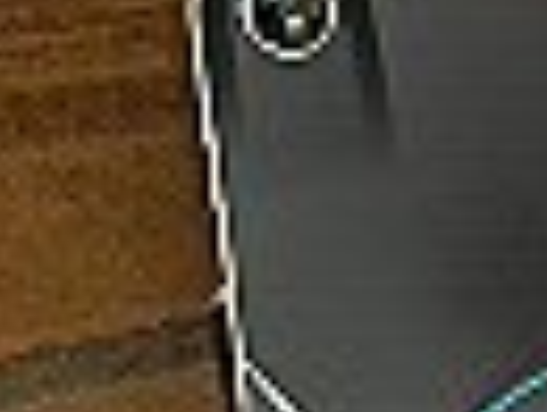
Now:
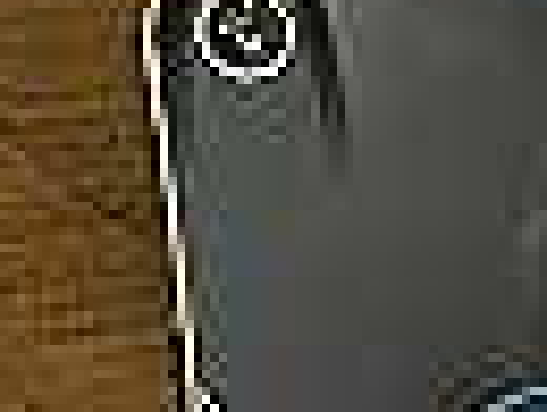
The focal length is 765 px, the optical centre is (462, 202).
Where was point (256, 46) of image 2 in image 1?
[298, 22]
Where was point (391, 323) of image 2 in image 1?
[431, 298]
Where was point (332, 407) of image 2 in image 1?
[374, 379]
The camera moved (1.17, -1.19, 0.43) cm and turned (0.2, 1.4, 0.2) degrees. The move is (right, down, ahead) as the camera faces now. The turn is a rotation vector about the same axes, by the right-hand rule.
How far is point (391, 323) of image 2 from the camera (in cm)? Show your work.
Same point in image 1: (431, 298)
Lens distortion: small
With the camera's turn undone = (431, 298) rotated by (-0.2, -1.4, -0.2) degrees = (413, 301)
Parallax in x = 413 - 391 = 22 px
Pixels from centre = 413 - 462 = -49 px
Depth = (focal length * move right - pixels from centre * move ahead) / parallax = (765 * 1.17 - (-49) * 0.43) / 22 = (895.05 - (-21.07)) / 22 = 916.12 / 22 = 41.6 cm
